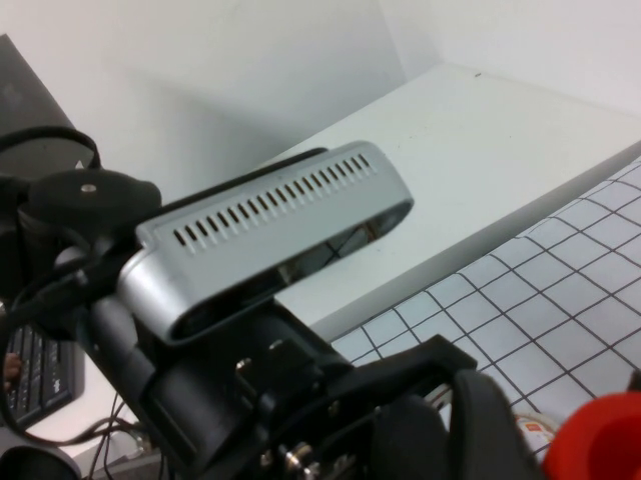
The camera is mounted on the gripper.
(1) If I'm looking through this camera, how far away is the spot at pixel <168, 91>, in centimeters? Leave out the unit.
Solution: 112.4
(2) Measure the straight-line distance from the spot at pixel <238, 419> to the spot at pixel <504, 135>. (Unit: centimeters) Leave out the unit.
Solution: 74.0
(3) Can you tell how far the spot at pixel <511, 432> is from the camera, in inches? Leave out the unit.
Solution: 3.5
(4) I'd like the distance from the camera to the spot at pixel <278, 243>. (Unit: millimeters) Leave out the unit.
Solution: 161
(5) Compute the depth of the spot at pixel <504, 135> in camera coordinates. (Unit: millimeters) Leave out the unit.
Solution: 831
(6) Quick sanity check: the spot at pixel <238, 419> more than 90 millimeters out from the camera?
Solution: Yep
